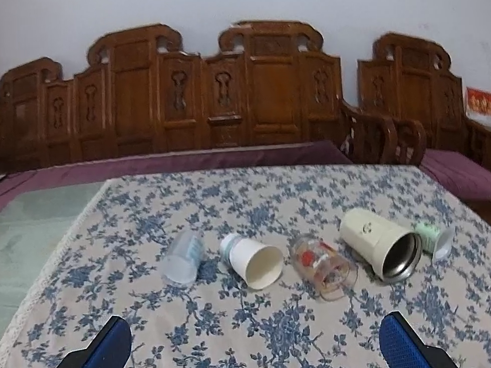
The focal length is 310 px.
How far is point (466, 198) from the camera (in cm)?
102.4
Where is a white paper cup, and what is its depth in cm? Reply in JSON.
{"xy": [257, 261], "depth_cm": 44.4}
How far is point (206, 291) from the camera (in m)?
0.45
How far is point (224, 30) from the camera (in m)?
1.28
